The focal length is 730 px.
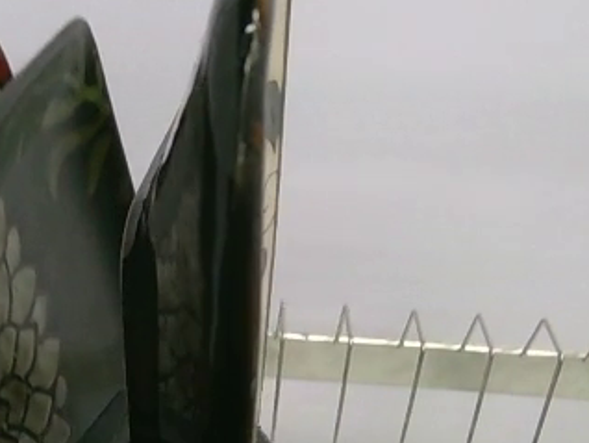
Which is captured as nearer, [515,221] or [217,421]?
[217,421]

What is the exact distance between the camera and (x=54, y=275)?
0.206 meters

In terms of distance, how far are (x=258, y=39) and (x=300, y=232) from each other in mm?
491

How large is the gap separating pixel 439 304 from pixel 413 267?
4.3cm

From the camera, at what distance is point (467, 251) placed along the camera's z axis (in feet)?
1.895

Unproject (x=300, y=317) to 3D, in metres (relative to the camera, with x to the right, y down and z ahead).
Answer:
(0.005, 0.080, 0.603)

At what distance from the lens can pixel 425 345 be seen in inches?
13.46

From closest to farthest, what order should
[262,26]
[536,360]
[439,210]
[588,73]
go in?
[262,26], [536,360], [588,73], [439,210]

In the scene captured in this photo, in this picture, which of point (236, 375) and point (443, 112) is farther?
point (443, 112)

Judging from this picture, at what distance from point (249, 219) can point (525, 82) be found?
0.474m

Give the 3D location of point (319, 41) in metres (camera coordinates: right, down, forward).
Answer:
(0.014, -0.114, 0.493)

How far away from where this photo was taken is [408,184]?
21.52 inches

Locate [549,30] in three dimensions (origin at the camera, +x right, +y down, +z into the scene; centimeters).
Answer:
(15.6, -11.6, 49.9)

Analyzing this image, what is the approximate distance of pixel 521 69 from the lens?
51.0 cm

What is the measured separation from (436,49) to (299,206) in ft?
0.459

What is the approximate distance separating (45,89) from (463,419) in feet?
1.831

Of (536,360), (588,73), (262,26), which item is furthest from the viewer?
(588,73)

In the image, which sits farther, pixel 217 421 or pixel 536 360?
pixel 536 360

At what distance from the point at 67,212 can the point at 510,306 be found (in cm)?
46.3

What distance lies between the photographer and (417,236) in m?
0.569

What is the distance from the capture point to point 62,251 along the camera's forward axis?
0.211 metres

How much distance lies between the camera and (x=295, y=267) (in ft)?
1.897

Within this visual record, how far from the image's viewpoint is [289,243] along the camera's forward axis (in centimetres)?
56.7
